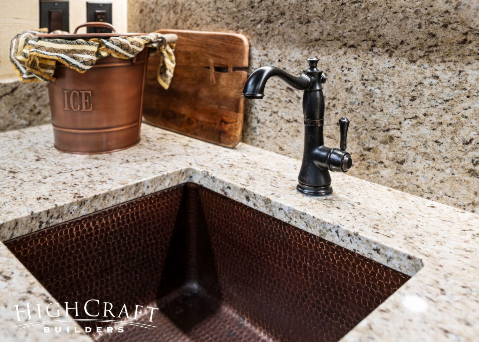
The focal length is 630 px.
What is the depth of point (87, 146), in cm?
143.7
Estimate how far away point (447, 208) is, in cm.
124.7
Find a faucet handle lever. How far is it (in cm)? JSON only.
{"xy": [343, 132], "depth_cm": 121.2}
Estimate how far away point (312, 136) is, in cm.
124.1
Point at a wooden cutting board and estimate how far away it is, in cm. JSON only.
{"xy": [201, 87], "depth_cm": 155.4}
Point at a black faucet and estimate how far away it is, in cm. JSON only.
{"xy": [312, 127], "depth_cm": 124.0}
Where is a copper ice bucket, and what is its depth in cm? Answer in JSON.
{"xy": [99, 102], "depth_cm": 140.2}
